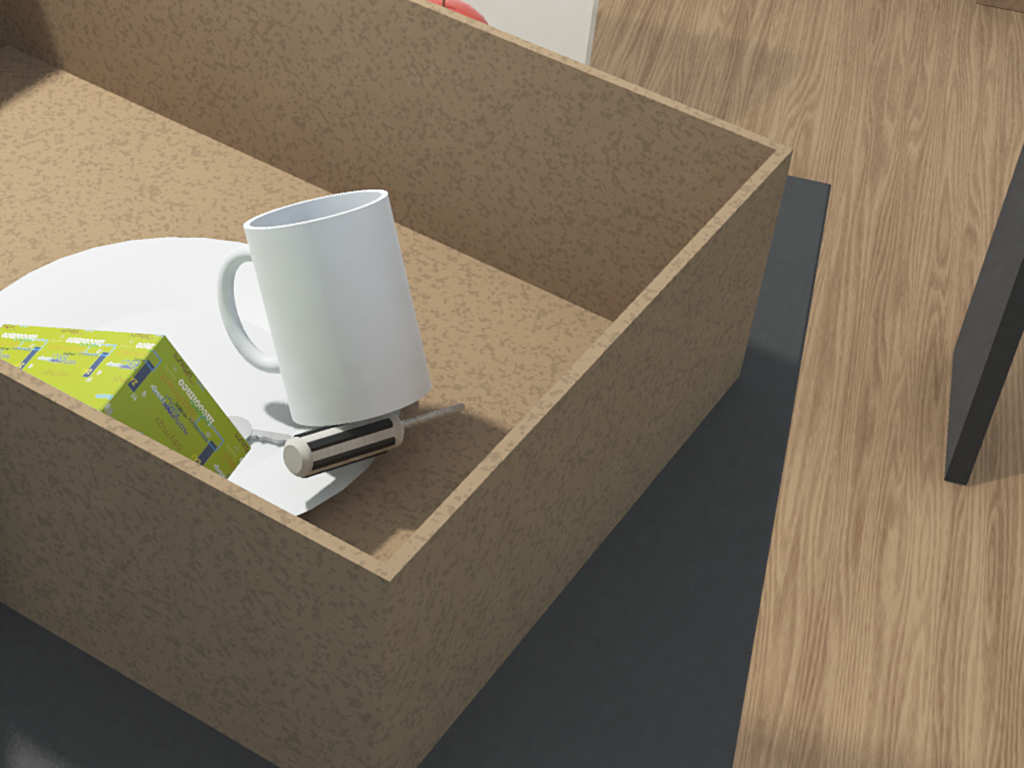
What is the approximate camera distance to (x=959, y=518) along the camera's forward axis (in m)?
2.37

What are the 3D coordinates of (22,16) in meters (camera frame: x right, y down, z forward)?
(-0.348, -0.261, 1.303)

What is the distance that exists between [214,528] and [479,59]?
0.41 meters

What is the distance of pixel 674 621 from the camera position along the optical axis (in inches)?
38.66

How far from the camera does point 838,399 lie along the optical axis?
8.268ft

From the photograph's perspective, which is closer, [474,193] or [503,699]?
[503,699]

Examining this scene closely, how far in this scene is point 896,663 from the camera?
2175 millimetres

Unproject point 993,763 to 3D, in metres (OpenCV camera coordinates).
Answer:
(0.545, 0.430, 2.078)

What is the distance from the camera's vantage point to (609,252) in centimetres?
113.0

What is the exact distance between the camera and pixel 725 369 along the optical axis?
3.609ft

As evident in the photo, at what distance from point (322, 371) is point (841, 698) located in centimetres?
129.4

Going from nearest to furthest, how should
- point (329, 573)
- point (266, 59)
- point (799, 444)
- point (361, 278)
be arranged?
point (329, 573), point (361, 278), point (266, 59), point (799, 444)

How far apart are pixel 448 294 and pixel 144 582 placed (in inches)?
14.31

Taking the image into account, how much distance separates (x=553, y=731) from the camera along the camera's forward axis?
3.018 feet

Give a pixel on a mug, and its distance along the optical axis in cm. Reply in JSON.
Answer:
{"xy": [331, 308], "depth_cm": 97.6}

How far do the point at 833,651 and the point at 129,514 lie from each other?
147.7 centimetres

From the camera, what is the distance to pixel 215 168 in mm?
1242

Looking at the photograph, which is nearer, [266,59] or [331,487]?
[331,487]
